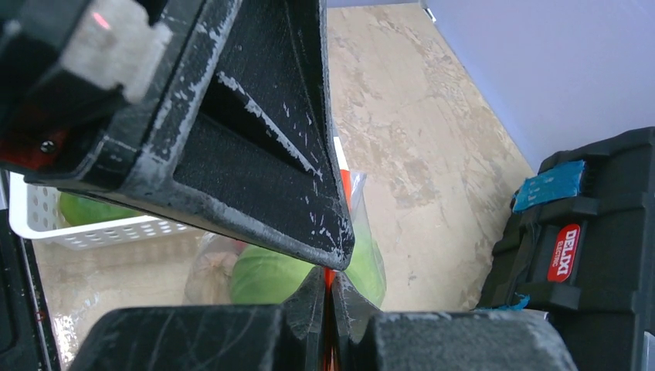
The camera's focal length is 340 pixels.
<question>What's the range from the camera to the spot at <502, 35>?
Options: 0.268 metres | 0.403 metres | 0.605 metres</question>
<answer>0.605 metres</answer>
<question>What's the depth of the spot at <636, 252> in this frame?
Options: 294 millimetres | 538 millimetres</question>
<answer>294 millimetres</answer>
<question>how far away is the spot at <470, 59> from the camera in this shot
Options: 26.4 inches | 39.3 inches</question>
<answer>26.4 inches</answer>
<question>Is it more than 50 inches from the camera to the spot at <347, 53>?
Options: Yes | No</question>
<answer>No</answer>
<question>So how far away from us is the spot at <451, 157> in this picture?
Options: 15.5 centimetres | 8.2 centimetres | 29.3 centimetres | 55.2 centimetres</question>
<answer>55.2 centimetres</answer>
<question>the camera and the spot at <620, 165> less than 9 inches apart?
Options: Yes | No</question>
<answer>No</answer>
